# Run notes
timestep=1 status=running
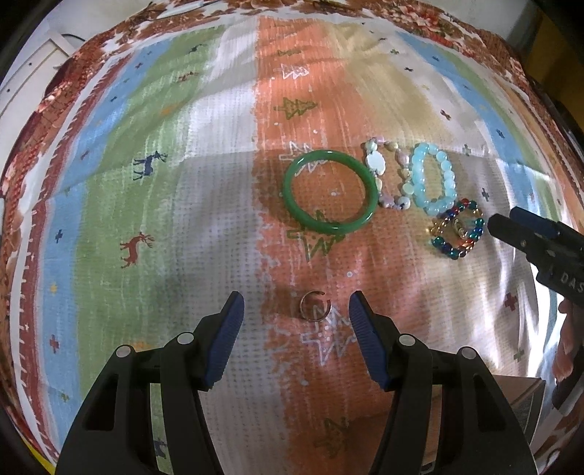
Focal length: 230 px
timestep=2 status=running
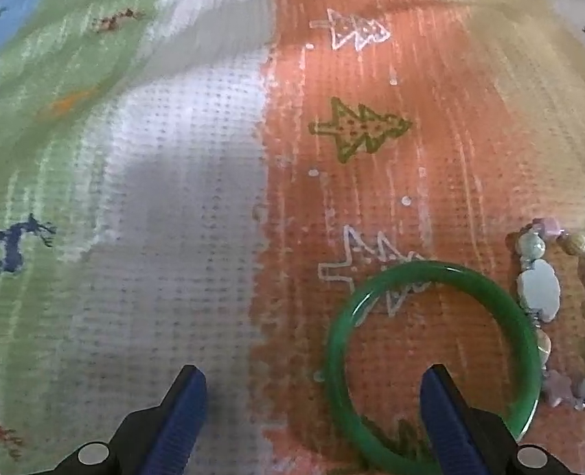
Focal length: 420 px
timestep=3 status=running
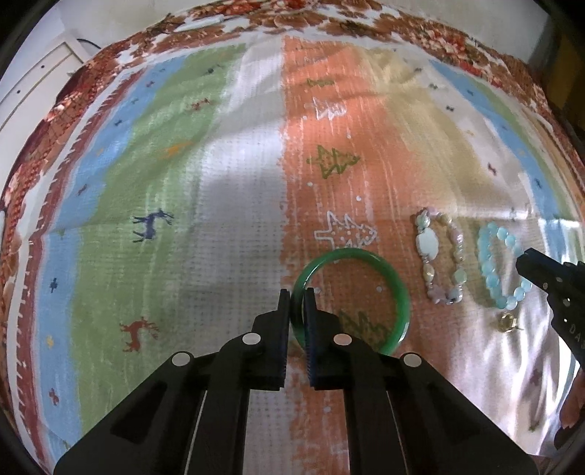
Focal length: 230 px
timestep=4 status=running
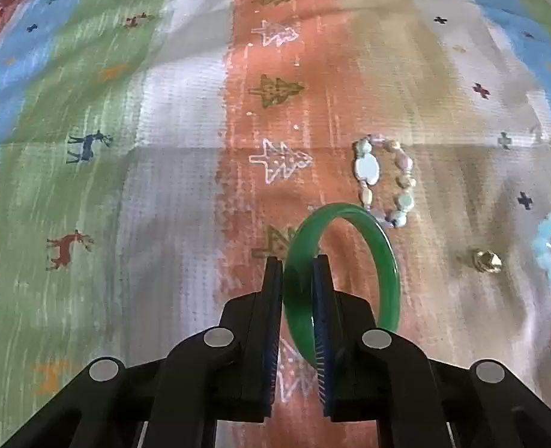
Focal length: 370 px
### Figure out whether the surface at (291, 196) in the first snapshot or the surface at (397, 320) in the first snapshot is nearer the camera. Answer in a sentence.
That's the surface at (397, 320) in the first snapshot.

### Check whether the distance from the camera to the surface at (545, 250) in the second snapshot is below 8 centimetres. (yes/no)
no

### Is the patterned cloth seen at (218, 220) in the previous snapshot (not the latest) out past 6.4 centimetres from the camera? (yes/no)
yes

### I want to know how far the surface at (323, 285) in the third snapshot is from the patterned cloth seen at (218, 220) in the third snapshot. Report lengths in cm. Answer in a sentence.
My estimate is 8.2 centimetres.

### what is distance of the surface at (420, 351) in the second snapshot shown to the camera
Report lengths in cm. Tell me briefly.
Somewhere near 12.7 centimetres.

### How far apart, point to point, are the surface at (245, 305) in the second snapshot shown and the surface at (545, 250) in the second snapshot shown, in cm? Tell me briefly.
About 11.3 centimetres.

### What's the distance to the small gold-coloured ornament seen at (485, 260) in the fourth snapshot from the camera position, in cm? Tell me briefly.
About 22.3 centimetres from the camera.

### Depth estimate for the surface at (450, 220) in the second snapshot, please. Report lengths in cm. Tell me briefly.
Somewhere near 15.0 centimetres.

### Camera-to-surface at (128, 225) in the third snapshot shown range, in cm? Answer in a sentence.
The depth is 14.5 centimetres.

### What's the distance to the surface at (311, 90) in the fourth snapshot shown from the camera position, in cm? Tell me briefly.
Somewhere near 27.8 centimetres.

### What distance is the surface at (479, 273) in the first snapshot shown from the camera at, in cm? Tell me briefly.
14.9 centimetres.

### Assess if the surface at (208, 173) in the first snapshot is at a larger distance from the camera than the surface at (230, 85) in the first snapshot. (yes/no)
no

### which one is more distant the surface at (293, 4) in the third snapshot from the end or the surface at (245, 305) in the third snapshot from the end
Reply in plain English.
Probably the surface at (293, 4) in the third snapshot from the end.

